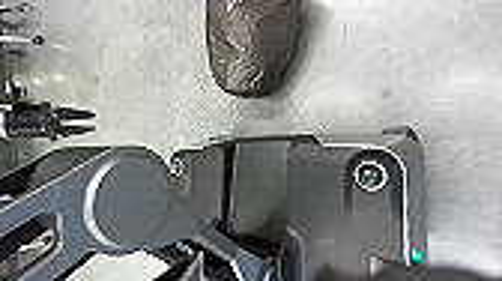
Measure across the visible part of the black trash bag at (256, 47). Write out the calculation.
Physical size ≈ 24.0 cm
Opposite edges: (210, 47), (294, 47)
Apparent size = 294 - 210 = 84 px
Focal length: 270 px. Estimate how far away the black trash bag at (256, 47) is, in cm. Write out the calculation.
Distance = focal length × physical size / apparent size = 270 × 24.0 / 84 = 77.1 cm
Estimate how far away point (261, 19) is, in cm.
70.1
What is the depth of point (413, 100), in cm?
68.3
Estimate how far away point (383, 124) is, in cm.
72.4
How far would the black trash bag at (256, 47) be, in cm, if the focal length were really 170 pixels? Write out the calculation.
Distance = focal length × physical size / apparent size = 170 × 24.0 / 84 = 48.6 cm
